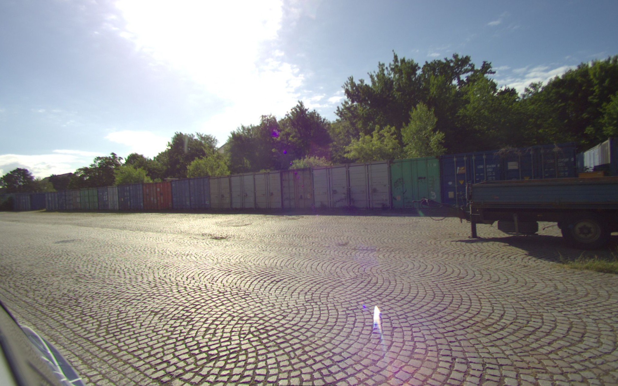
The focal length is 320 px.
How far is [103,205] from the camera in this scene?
35902mm

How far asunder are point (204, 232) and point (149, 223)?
24.4 feet

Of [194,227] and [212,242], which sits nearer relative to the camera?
[212,242]

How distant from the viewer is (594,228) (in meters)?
6.33

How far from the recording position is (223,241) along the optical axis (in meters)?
10.8

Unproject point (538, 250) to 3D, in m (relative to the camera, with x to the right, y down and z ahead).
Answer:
(4.69, 1.13, 6.42)

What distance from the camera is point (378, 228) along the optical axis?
11.1m

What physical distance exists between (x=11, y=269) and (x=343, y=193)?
46.0ft

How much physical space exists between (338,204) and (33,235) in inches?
596

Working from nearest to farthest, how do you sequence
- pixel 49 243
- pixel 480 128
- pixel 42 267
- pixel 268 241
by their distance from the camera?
pixel 42 267 < pixel 268 241 < pixel 49 243 < pixel 480 128

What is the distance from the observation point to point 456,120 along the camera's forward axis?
35.3m

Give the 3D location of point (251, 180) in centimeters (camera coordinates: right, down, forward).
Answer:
(-364, -74, 2230)

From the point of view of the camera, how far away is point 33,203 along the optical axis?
51398 mm

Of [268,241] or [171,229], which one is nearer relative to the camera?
[268,241]

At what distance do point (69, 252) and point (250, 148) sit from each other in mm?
42684

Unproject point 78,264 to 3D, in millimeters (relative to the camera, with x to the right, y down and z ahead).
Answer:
(-5300, 1661, 7538)

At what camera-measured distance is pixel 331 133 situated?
41.3 m

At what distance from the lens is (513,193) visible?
698cm

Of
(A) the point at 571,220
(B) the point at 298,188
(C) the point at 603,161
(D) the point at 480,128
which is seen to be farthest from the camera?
(D) the point at 480,128

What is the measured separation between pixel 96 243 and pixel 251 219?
23.4 feet

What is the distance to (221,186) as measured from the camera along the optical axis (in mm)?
24209

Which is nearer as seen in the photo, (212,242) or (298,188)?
(212,242)

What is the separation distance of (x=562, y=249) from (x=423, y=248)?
2.59m
